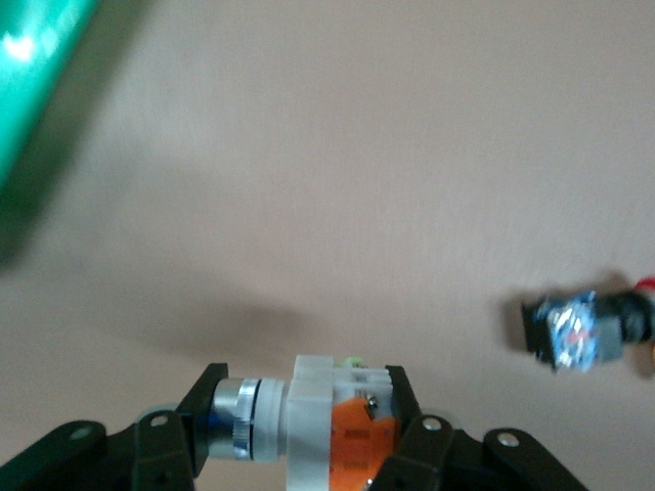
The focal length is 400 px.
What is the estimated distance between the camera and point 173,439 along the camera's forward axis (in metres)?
0.102

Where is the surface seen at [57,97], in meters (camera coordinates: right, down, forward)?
(-0.138, -0.077, 0.199)

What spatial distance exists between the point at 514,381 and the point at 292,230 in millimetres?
154

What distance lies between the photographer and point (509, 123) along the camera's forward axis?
21.6 cm

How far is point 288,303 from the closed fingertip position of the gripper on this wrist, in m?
0.062

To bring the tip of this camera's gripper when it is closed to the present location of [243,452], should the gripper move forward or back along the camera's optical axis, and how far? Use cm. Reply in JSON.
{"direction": "back", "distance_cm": 4.4}

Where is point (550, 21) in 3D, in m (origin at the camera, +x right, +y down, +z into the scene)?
(0.119, -0.124, 0.213)

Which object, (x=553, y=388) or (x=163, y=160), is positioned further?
(x=553, y=388)

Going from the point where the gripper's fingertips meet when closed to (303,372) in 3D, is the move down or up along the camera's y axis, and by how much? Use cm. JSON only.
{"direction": "up", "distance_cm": 2.1}

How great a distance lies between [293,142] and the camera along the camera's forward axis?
0.209 metres

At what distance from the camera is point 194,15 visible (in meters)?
0.200

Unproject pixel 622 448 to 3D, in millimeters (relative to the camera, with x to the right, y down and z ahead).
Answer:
(175, 119, 237)

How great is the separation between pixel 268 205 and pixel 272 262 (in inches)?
1.20

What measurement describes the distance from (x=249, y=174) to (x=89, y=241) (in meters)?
0.090

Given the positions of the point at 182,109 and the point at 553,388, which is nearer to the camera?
the point at 182,109

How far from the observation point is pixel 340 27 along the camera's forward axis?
0.206 m

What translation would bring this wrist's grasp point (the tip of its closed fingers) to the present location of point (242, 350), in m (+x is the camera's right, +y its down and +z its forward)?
(-0.038, -0.008, 0.051)

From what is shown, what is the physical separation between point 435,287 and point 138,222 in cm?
16.3

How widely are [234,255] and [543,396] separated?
195 mm

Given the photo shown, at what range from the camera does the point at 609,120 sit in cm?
22.0

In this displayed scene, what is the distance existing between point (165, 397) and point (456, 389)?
16.3 cm

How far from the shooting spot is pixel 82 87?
0.199 metres

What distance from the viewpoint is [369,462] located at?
117mm

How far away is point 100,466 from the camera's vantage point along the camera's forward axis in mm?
101

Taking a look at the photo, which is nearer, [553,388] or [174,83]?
[174,83]
